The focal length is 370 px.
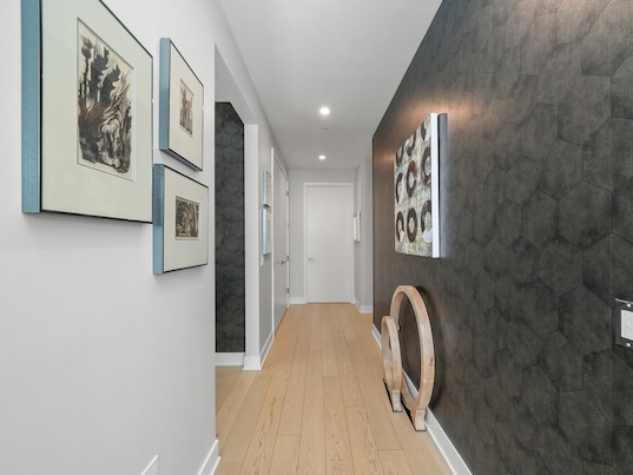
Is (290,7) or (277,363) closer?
(290,7)

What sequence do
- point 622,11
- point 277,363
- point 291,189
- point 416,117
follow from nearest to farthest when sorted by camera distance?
point 622,11 < point 416,117 < point 277,363 < point 291,189

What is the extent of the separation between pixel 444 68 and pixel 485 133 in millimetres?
664

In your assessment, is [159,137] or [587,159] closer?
[587,159]

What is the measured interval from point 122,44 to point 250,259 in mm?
2397

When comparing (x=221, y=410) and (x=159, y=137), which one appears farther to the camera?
(x=221, y=410)

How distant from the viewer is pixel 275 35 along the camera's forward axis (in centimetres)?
238

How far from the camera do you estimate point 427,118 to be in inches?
82.8

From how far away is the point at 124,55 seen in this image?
3.45 ft

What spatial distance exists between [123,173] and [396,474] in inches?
72.0

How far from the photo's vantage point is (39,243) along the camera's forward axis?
2.57 feet

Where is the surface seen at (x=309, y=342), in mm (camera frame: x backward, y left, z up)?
(-4206, 74, -1187)

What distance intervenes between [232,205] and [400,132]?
5.28 ft

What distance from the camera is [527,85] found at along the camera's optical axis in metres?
1.21

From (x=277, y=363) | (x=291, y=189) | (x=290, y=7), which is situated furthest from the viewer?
(x=291, y=189)

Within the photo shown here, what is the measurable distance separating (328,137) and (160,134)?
11.4ft

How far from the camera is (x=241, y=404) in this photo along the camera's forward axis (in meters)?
2.65

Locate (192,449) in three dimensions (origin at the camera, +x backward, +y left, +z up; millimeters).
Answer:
(-1640, 538, -927)

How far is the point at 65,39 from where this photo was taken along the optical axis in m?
0.81

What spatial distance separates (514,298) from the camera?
4.31 ft

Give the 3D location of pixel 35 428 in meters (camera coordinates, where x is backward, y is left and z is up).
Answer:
(-0.77, 0.56, -0.39)

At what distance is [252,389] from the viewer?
9.53 ft

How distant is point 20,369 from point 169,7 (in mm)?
1283
